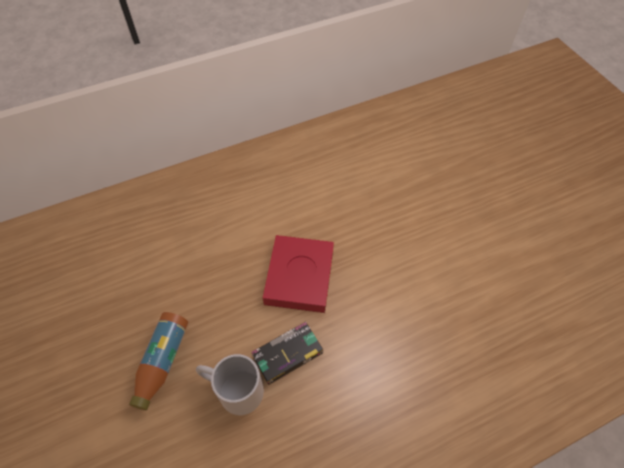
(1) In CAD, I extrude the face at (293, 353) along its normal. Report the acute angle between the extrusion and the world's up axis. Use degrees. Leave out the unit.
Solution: 0
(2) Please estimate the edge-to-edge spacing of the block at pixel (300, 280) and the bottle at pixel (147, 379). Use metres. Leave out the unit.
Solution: 0.133
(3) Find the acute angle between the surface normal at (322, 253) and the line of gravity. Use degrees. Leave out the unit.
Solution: 0
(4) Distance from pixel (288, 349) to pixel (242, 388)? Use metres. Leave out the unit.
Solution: 0.097
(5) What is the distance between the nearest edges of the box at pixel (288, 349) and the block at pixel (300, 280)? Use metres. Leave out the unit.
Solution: 0.030
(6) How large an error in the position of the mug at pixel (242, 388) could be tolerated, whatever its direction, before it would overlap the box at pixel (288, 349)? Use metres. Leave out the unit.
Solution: 0.007
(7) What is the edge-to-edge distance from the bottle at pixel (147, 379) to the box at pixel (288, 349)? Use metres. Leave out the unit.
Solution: 0.122
